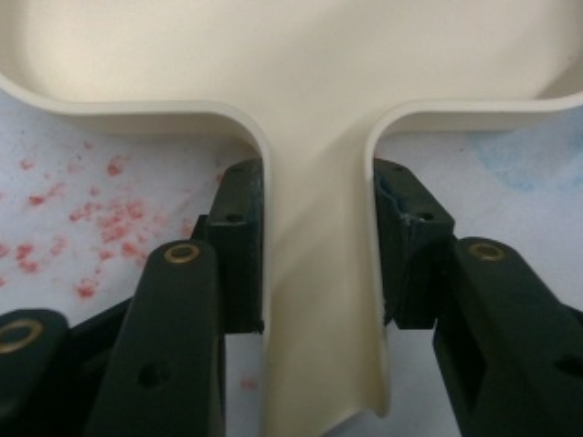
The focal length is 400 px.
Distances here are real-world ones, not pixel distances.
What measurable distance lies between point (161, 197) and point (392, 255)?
70 millimetres

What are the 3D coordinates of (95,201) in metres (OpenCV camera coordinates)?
(-0.057, -0.005, 0.114)

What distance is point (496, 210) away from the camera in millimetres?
116

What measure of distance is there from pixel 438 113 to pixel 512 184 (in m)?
0.045

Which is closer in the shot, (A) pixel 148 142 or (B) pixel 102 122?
(B) pixel 102 122

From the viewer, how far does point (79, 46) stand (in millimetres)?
102

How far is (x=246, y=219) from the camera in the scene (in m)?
0.067

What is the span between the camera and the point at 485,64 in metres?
0.106

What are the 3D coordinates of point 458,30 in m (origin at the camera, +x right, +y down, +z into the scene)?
(0.046, -0.052, 0.107)

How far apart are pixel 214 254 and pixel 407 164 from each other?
0.234 ft

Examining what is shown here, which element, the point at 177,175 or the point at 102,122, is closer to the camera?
the point at 102,122

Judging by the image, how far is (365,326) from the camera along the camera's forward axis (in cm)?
8.8

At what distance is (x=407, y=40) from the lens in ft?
0.350

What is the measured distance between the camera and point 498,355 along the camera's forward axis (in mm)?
51

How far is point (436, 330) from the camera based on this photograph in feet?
0.240

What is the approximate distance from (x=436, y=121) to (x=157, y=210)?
7.9 cm

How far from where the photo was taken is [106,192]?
114 millimetres

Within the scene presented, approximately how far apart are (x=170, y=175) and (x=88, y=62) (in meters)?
0.036

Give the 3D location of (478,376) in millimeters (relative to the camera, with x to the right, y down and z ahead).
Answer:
(28, 24, 59)

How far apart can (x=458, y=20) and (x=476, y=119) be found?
35mm

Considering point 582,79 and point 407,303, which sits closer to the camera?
point 407,303
